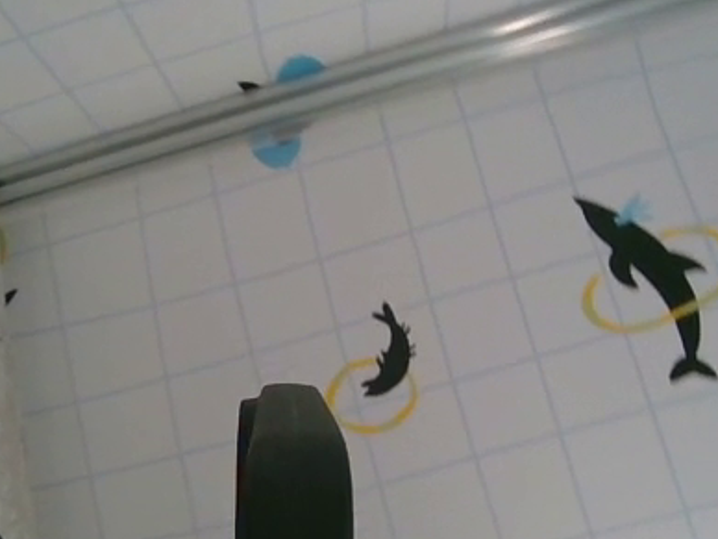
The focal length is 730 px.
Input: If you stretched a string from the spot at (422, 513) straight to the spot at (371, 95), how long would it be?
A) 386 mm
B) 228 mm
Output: A) 386 mm
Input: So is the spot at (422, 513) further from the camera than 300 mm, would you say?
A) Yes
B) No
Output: A) Yes
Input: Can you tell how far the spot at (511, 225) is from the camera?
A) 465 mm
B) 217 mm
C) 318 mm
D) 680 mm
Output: D) 680 mm
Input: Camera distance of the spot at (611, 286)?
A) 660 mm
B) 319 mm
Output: A) 660 mm
